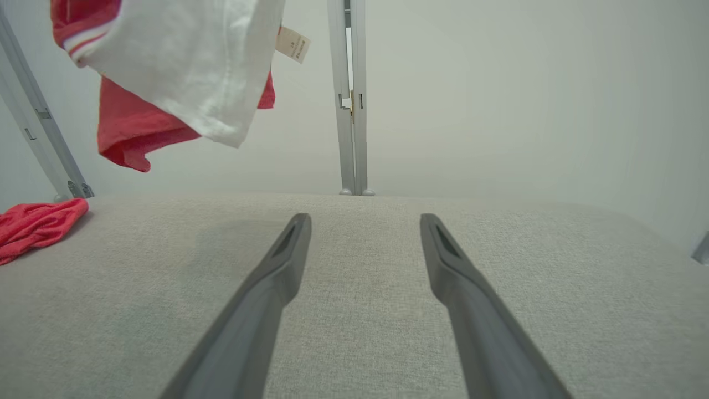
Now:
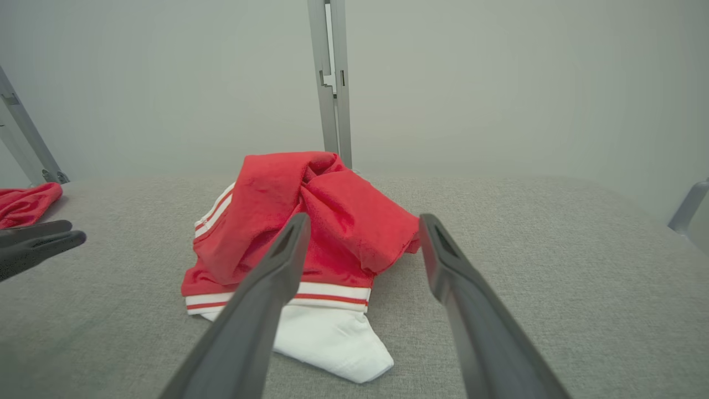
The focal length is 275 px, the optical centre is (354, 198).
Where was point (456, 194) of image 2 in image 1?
[476, 222]
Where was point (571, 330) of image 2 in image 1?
[599, 375]
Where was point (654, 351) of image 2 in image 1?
[685, 398]
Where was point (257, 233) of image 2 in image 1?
hidden
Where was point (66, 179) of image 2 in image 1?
[91, 192]
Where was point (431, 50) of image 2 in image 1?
[449, 75]
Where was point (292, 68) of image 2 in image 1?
[311, 91]
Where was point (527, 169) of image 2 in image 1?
[545, 193]
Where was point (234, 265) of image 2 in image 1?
hidden
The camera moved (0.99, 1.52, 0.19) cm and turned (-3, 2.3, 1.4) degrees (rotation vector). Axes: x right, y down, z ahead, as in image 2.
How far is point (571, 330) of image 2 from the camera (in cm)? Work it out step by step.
Same point in image 1: (599, 375)
Lens distortion: too large to triangulate
Estimated depth ~ 21.4 cm
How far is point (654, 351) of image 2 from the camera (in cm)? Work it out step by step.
Same point in image 1: (685, 398)
Lens distortion: too large to triangulate
Estimated depth ~ 19.6 cm
